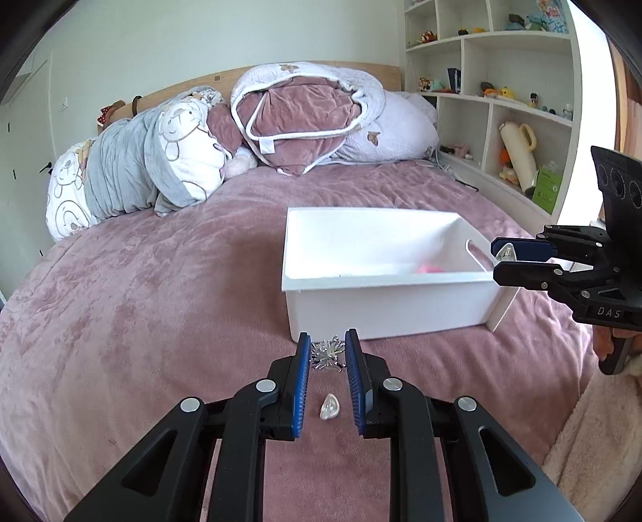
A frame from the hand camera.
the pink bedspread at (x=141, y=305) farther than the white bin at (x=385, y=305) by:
48 mm
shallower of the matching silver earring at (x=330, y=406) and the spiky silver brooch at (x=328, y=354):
the spiky silver brooch
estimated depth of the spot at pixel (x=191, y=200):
619 mm
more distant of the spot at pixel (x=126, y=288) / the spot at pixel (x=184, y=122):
the spot at pixel (x=184, y=122)
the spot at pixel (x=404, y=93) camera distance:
909 mm
